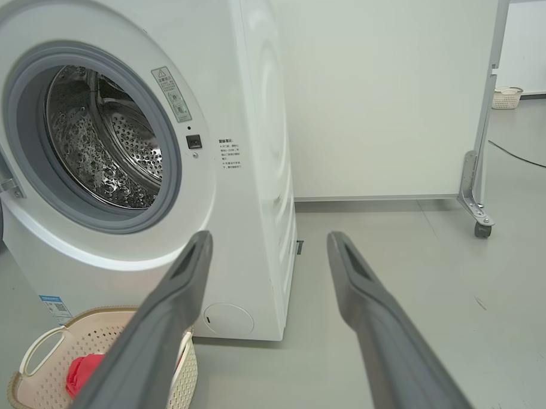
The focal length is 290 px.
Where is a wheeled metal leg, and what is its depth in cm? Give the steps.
Location: (482, 229)
Endpoints: (464, 160), (482, 237)
Apparent size = √((482 - 464)² + (237 - 160)²) = 79 px
Actual size ≈ 26.5 cm
Depth = focal length × actual size / apparent size = 290 × 26.5 / 79 = 97.3 cm
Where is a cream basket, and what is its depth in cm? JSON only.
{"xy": [38, 397], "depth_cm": 51.5}
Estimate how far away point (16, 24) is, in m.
0.422
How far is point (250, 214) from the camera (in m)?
0.493
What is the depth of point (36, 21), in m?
0.416
